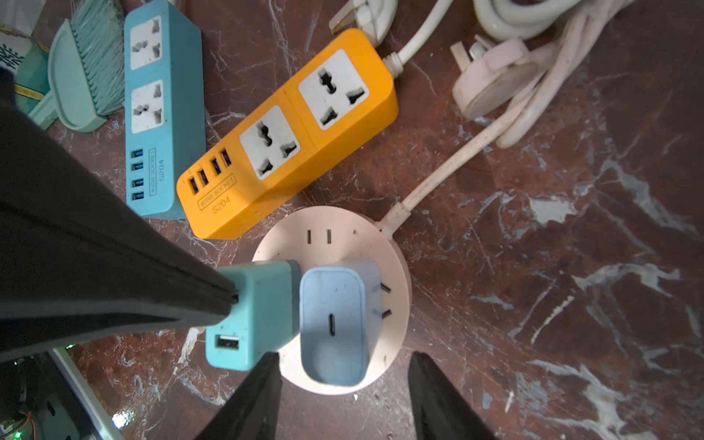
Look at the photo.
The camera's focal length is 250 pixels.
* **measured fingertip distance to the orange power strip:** 0.122 metres
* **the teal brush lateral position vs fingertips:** Left by 0.261 metres
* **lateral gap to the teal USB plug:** Left by 0.037 metres
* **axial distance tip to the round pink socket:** 0.060 metres
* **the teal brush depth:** 0.248 metres
